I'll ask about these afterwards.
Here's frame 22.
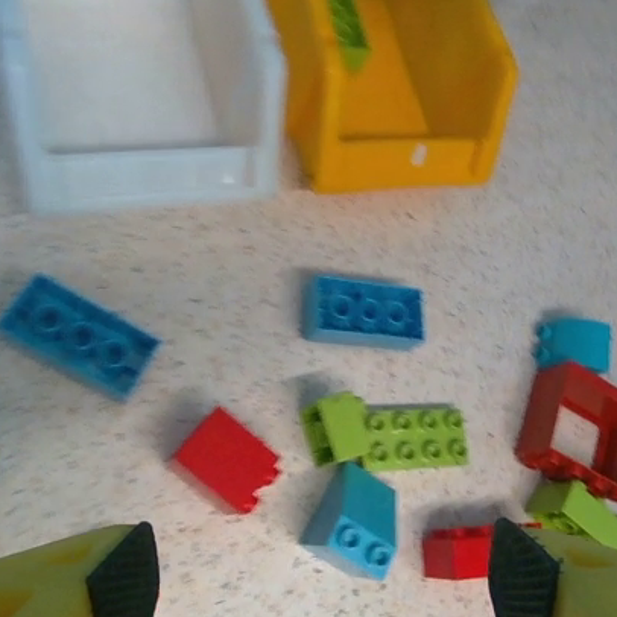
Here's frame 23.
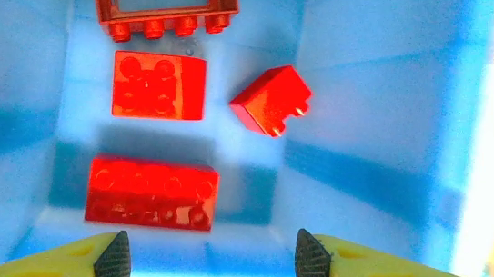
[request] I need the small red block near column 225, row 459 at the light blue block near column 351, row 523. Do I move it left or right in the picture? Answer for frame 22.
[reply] Right.
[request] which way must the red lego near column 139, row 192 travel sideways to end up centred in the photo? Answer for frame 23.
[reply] Right.
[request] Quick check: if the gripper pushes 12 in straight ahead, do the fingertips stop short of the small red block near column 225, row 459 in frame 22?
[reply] No.
